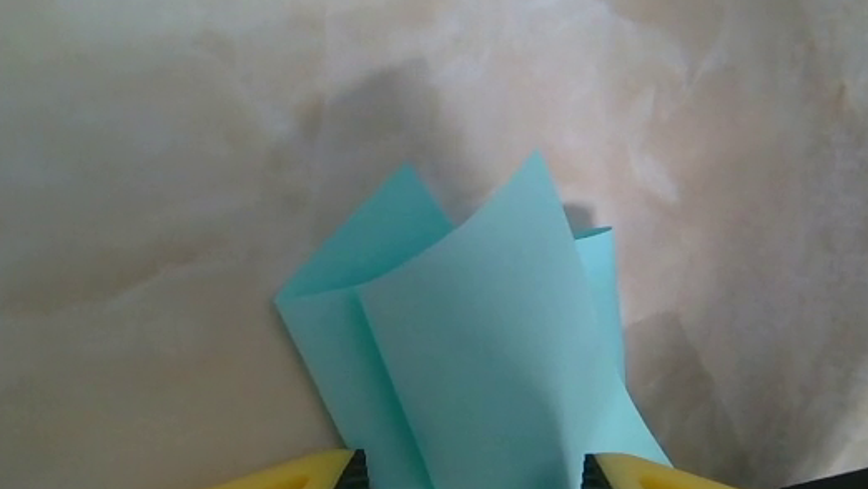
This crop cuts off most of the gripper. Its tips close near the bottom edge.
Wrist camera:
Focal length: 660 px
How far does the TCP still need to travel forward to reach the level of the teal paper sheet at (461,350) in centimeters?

About 0.8 centimetres.

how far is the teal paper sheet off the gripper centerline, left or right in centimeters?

Left by 0.2 centimetres.

